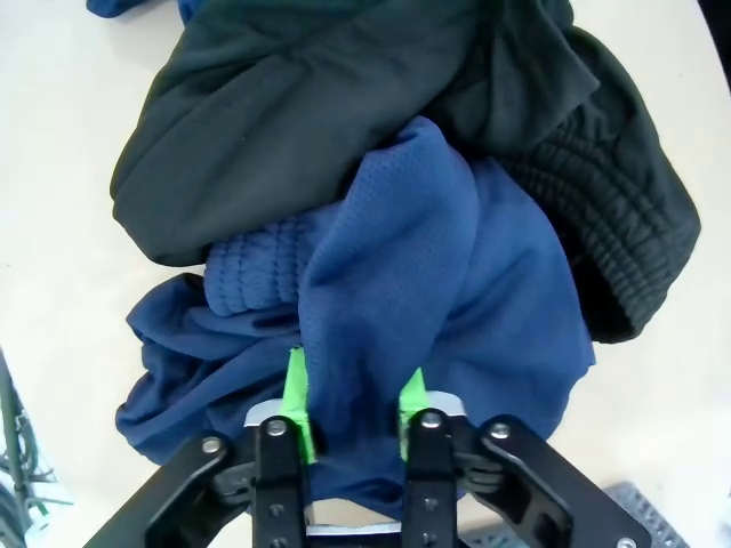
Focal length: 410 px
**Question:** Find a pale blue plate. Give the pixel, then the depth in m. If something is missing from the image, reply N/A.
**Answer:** N/A

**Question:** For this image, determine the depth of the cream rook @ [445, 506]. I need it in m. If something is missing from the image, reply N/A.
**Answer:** N/A

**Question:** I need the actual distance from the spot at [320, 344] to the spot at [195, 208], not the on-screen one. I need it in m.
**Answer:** 0.056 meters

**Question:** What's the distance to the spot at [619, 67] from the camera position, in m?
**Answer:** 0.125 meters

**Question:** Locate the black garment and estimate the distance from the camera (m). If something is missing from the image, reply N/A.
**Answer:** [344, 103], 0.110 meters

